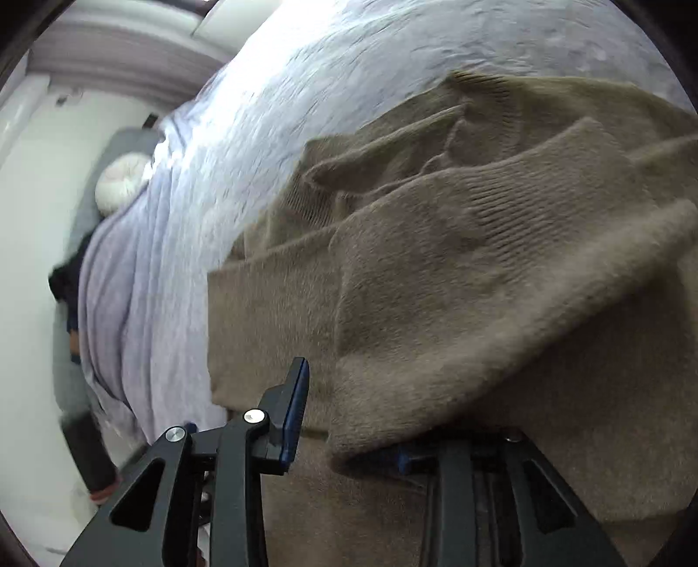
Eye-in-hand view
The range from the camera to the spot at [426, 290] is 9.2 centimeters.
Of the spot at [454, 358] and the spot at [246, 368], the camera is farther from the spot at [246, 368].
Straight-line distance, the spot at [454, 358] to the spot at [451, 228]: 4.5 centimeters.
